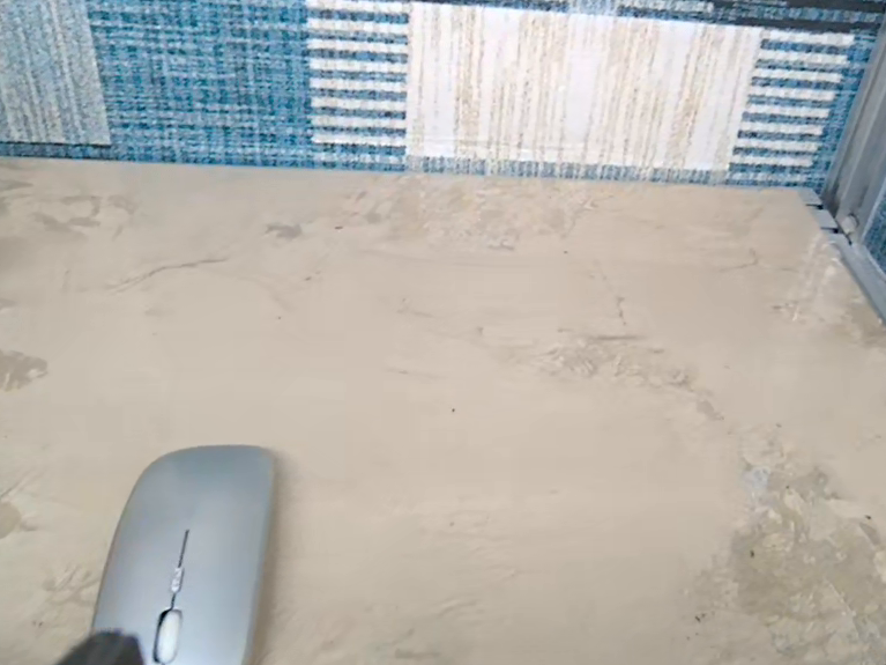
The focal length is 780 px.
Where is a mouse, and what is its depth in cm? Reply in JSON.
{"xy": [179, 586], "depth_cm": 28.8}
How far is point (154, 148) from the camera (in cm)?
56.7
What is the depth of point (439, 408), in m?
0.40
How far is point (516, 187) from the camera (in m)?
0.56
